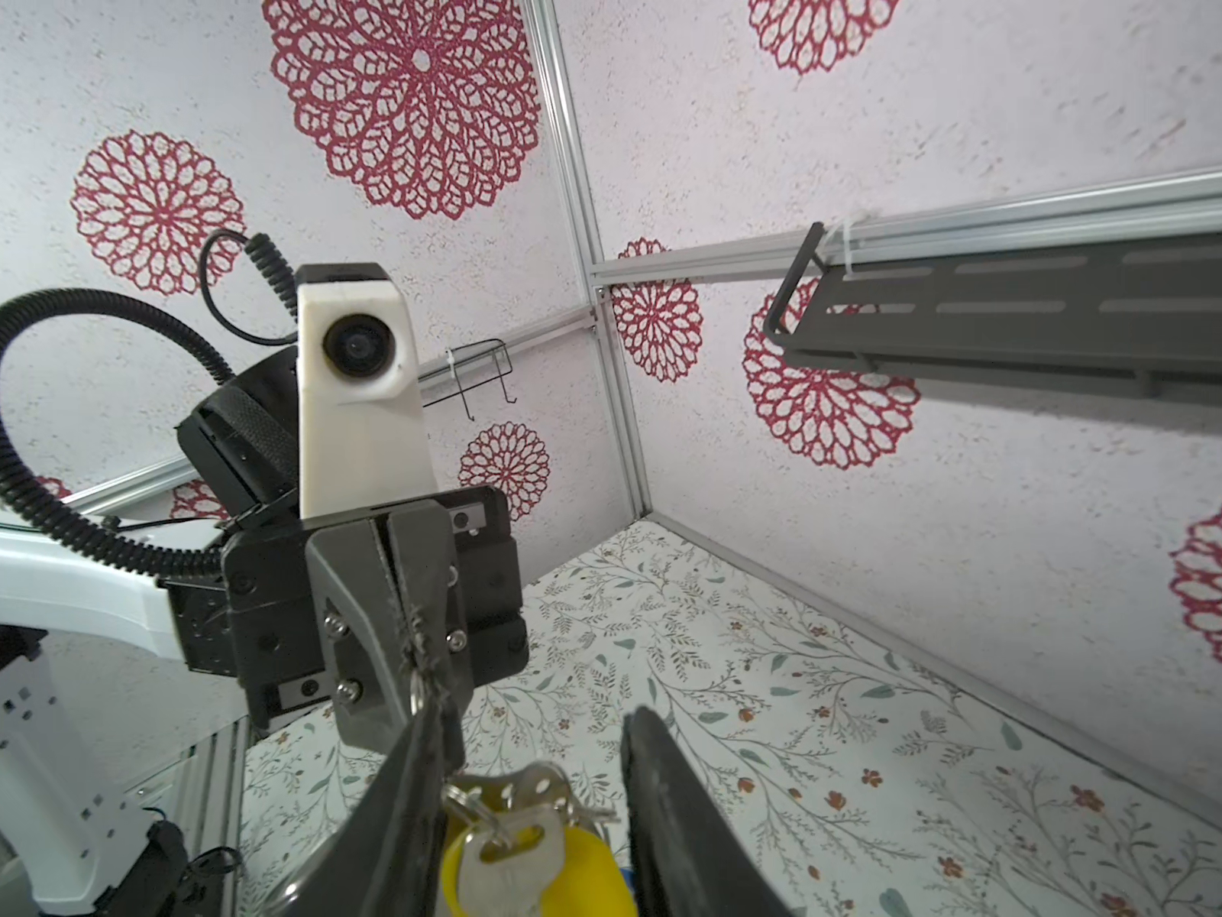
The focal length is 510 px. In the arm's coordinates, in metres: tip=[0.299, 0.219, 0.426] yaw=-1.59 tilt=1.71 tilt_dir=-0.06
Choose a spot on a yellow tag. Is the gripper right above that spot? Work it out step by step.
Yellow tag: pixel (589, 854)
Spot straight below the gripper: (579, 891)
Offset right in the image: about 0.003 m
Offset up in the image: about 0.007 m
Image right, in the arm's axes = (cos(yaw), sin(yaw)) = (cos(-1.59), sin(-1.59)) = (-0.019, -1.000)
Image up, in the arm's axes = (-sin(yaw), cos(yaw)) = (1.000, -0.019)
Move = offset right * image right + offset up * image up = 0.003 * (-0.019, -1.000) + 0.007 * (1.000, -0.019) = (0.007, -0.003) m
Target = tip + move = (0.299, 0.219) + (0.007, -0.003) = (0.306, 0.216) m
Distance to move = sqrt(0.007^2 + (-0.003)^2) = 0.008 m
Lined up (within 0.02 m)? 0.008 < 0.02, so yes
